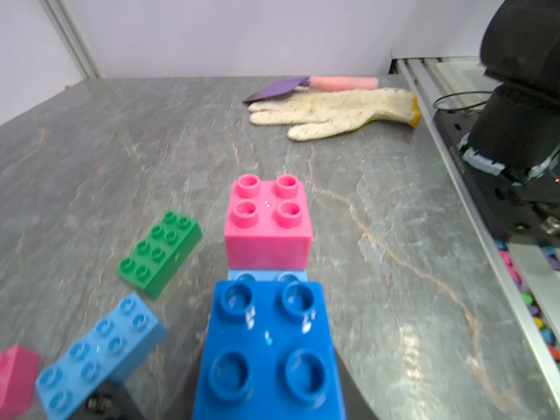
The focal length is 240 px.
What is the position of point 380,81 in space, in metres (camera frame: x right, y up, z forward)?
(0.175, 0.213, 0.431)

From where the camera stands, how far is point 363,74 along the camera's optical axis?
1.690 feet

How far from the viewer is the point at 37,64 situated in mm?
468

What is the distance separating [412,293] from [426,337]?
0.027 meters

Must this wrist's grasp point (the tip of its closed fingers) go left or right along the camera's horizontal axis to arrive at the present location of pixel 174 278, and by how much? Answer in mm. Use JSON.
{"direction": "left", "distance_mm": 79}

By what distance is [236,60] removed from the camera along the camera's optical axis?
19.49 inches

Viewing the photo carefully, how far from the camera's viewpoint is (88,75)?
0.556 m

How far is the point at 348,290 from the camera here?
0.178 metres

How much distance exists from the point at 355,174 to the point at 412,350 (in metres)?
0.159

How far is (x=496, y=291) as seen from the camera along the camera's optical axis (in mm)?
177

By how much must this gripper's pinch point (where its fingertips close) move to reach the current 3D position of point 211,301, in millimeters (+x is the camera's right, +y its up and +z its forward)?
(-44, -15, 79)

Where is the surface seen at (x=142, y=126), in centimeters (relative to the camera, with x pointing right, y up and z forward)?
(-22.0, 12.4, 35.8)

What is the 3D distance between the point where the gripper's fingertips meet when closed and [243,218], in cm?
4.9

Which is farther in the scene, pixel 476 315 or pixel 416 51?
pixel 416 51

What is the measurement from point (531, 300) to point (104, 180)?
408 millimetres

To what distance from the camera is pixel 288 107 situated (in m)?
0.359

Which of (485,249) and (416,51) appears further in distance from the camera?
(416,51)

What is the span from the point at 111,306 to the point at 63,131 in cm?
35.6

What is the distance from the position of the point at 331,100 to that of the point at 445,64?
0.273m

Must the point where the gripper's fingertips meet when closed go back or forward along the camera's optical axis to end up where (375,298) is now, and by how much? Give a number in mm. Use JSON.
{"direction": "forward", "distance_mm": 78}

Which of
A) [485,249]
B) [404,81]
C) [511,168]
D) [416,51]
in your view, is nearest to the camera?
[485,249]

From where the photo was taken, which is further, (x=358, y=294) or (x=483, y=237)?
(x=483, y=237)

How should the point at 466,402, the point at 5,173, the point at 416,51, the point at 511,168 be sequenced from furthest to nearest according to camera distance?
1. the point at 416,51
2. the point at 5,173
3. the point at 511,168
4. the point at 466,402

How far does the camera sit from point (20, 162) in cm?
30.7

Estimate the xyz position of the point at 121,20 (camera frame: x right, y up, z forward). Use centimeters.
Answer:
(-34.1, 38.0, 47.3)

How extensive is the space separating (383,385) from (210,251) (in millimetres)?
147

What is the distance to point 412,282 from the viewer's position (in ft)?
0.595
